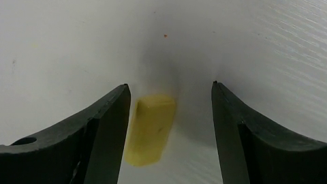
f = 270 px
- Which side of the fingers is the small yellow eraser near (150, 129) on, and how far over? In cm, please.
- Something like 1.1cm left.
